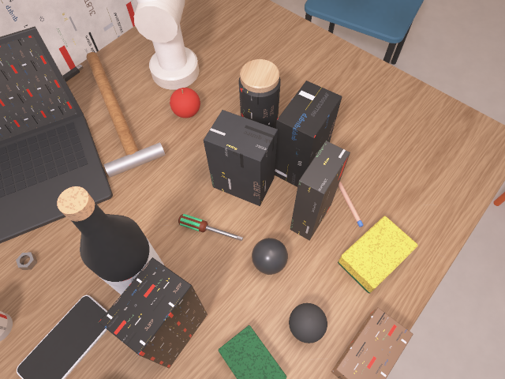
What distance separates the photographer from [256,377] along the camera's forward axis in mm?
557

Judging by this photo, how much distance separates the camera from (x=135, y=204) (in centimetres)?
71.8

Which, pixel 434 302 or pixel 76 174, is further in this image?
pixel 434 302

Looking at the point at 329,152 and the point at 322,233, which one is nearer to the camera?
the point at 329,152

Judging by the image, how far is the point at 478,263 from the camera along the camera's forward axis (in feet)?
5.28

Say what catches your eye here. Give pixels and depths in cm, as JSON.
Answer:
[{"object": "phone", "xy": [65, 343], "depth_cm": 59.7}, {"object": "box", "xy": [304, 129], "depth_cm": 59.3}]

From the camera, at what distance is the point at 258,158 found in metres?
0.58

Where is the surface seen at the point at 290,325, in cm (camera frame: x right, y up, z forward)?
(5.6, -19.9, 57.8)

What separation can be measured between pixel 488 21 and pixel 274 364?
2516 millimetres

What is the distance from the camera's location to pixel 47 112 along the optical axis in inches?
30.14

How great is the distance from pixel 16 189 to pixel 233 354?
490 mm

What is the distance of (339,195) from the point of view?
2.369 ft

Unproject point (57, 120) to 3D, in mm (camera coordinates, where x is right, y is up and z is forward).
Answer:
(-386, 137, 786)

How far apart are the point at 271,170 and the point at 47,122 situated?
17.97 inches

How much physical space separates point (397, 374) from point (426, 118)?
102.5 cm

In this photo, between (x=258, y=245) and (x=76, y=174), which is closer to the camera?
(x=258, y=245)

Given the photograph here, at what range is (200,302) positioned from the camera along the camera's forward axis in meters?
0.55

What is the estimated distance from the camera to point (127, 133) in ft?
2.51
